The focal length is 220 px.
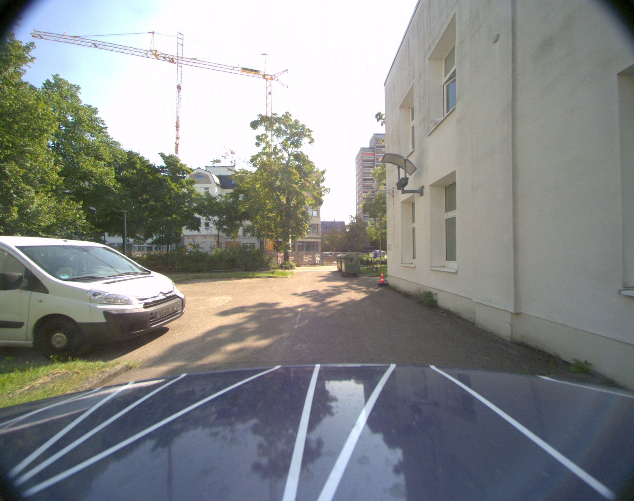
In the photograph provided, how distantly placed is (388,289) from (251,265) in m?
13.0

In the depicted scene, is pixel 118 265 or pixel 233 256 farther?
pixel 233 256

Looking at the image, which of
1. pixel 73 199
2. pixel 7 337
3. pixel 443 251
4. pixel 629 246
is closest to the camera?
pixel 629 246

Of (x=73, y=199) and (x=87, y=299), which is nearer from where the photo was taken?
(x=87, y=299)

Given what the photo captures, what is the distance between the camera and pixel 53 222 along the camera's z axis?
33.3 ft

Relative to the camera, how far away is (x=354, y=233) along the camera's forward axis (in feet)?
219

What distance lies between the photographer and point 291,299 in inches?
312

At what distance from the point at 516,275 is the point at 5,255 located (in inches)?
303

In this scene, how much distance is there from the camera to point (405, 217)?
8.01 metres

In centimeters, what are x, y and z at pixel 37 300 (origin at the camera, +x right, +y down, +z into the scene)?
(-397, 67, 315)

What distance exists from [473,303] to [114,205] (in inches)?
836

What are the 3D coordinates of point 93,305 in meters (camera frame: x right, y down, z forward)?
(-3.31, 0.78, 3.29)

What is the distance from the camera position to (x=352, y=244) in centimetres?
6030

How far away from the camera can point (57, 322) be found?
10.1 ft

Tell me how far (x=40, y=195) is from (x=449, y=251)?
1728 centimetres

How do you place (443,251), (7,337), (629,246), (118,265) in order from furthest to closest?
(443,251)
(118,265)
(7,337)
(629,246)

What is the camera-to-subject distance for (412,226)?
26.0 feet

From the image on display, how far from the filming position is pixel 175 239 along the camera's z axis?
57.8ft

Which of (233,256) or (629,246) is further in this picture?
(233,256)

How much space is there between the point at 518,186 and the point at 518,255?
1038 millimetres

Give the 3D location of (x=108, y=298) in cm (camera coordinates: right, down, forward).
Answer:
(-333, 73, 353)

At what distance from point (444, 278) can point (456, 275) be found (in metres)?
1.18

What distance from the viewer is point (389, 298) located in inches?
329
